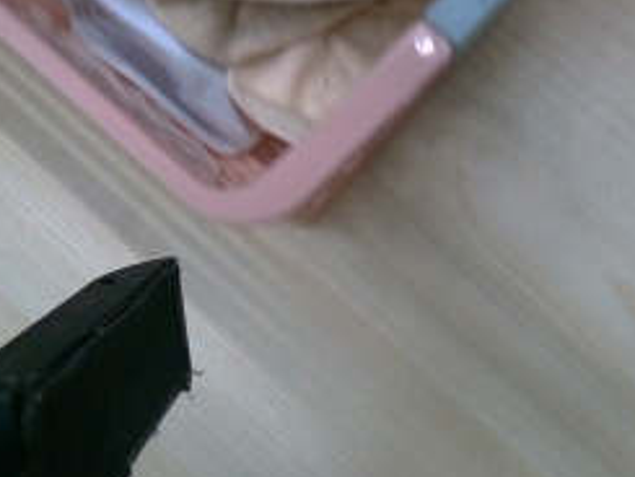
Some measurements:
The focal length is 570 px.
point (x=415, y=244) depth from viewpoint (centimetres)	20.1
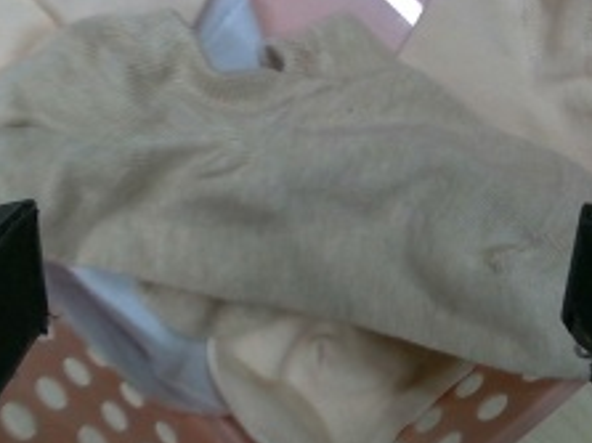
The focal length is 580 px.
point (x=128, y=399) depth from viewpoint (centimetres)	16.1
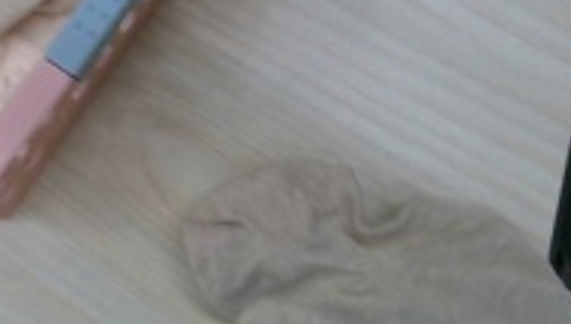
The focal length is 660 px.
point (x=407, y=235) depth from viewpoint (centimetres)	25.3
